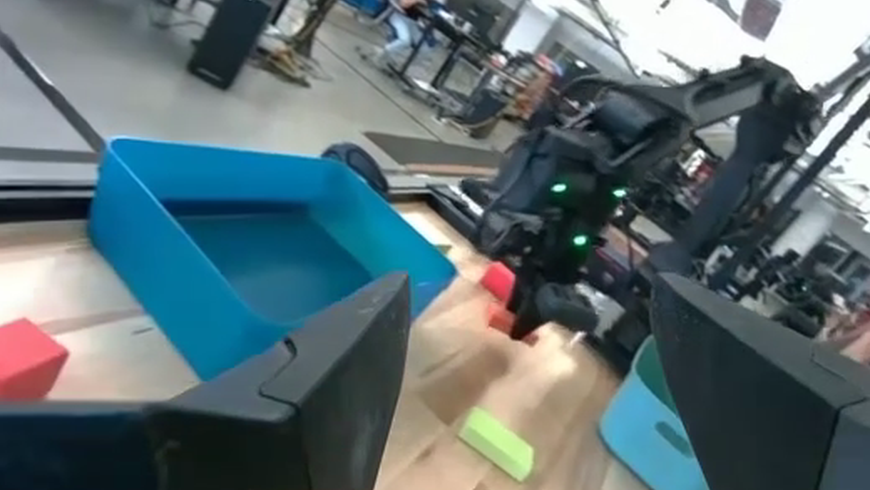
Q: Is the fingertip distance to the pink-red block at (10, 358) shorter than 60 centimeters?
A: yes
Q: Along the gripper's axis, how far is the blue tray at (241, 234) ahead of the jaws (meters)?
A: about 0.337 meters
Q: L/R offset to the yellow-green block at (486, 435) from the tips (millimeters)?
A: left: 16 millimeters
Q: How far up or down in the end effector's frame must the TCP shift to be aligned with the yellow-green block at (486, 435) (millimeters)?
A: down: 259 millimeters
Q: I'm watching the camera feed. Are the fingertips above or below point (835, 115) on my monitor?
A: below
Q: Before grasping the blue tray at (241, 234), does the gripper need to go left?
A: yes
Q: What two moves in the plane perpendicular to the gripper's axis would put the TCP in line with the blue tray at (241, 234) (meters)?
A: left: 0.230 meters; down: 0.130 meters
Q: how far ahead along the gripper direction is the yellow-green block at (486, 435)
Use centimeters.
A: about 24.0 centimeters
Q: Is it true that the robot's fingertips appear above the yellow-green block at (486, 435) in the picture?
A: yes
